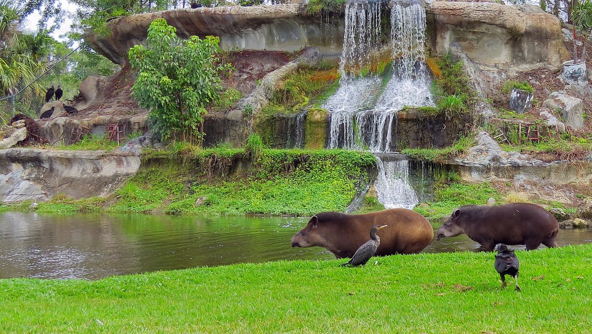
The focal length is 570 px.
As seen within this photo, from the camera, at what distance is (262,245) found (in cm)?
1386

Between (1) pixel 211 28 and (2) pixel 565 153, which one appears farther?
(1) pixel 211 28

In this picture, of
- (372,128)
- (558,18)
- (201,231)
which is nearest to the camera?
(201,231)

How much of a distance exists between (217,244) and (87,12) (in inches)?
1206

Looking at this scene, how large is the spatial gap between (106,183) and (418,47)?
1734 centimetres

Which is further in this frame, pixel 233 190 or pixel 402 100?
pixel 402 100

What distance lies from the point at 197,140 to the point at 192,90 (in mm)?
2859

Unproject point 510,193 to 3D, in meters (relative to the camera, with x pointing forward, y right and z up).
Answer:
(20.31, 7.64, -0.94)

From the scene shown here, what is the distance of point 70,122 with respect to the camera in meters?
30.7

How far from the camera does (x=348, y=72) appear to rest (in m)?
31.8

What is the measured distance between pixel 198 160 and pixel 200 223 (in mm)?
6928

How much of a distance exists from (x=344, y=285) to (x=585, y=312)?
3289 millimetres

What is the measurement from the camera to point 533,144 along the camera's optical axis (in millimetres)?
23299

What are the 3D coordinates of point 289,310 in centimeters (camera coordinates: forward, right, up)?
(668, -7, -167)

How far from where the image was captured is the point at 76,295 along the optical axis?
856 cm

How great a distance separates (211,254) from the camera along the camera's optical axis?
42.6 feet

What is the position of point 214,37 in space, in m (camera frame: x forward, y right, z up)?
(25.99, -3.68, 5.86)

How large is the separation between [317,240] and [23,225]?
466 inches

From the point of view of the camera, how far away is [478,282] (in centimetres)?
791

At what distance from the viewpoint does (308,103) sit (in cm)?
2966

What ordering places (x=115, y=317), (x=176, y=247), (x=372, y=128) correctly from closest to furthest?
(x=115, y=317), (x=176, y=247), (x=372, y=128)

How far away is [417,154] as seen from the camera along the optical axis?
71.8ft

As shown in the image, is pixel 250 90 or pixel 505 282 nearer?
pixel 505 282
